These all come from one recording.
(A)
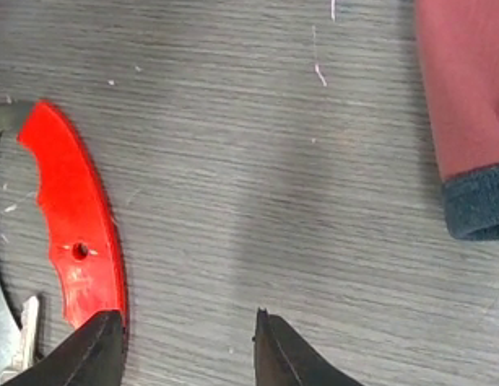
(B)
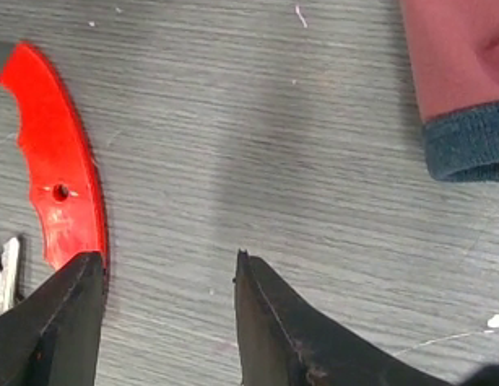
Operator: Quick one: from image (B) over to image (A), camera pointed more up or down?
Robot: up
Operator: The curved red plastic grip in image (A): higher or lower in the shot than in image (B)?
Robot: lower
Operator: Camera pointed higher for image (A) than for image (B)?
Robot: yes
